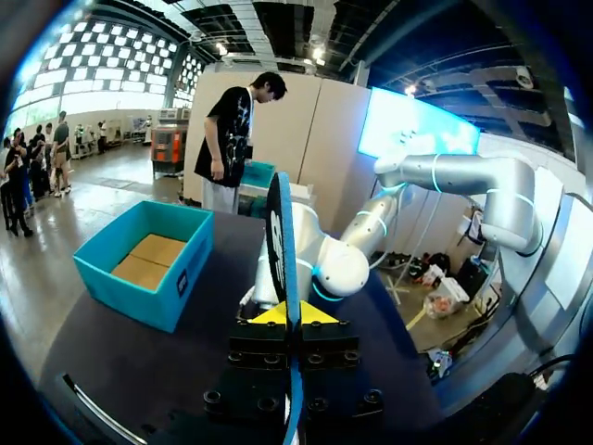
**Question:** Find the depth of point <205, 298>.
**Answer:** 456 millimetres

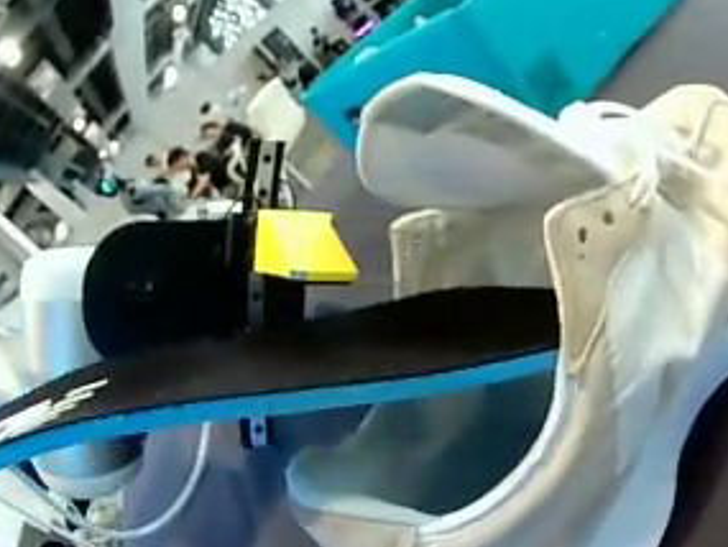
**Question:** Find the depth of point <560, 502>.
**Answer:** 134 millimetres

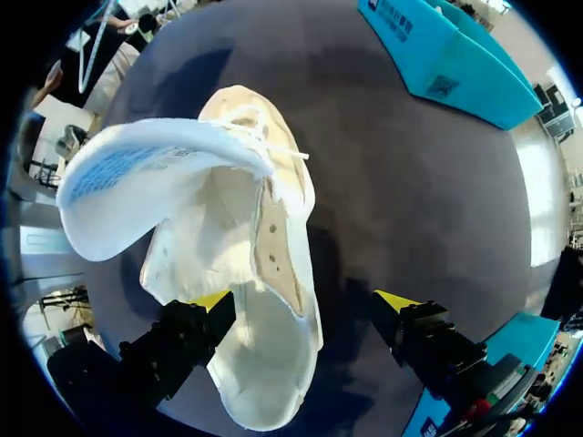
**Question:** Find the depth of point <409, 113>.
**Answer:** 201 millimetres

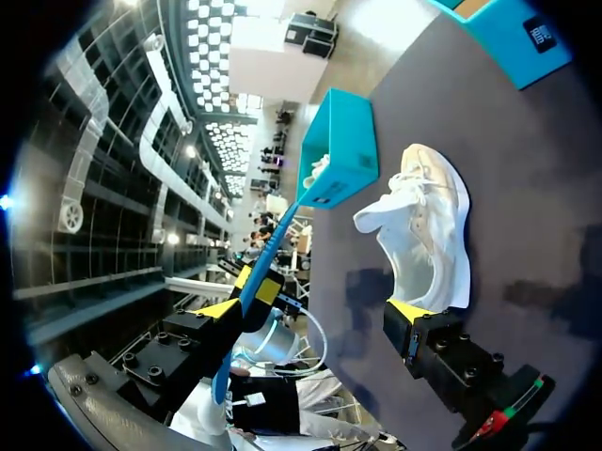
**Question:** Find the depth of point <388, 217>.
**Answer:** 251 millimetres

